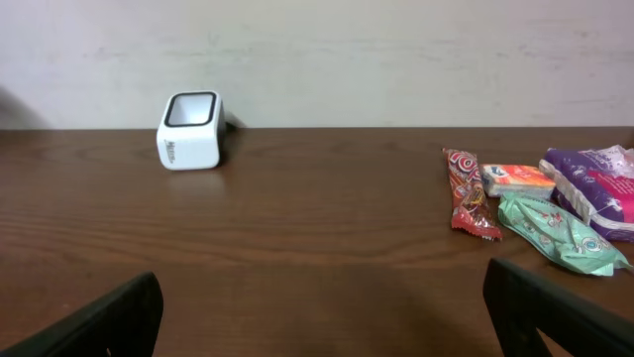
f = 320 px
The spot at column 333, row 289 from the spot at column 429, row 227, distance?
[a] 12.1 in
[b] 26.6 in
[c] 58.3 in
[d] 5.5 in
d
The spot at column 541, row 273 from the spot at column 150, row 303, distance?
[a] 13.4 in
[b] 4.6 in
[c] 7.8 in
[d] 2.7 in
a
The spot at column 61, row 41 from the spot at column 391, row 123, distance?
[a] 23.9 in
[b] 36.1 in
a
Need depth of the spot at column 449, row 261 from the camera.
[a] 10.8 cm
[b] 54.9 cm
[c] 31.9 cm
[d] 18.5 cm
c
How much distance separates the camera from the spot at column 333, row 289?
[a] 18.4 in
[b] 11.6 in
b
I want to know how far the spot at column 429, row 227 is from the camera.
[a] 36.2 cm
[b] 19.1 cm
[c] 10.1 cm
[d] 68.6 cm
a
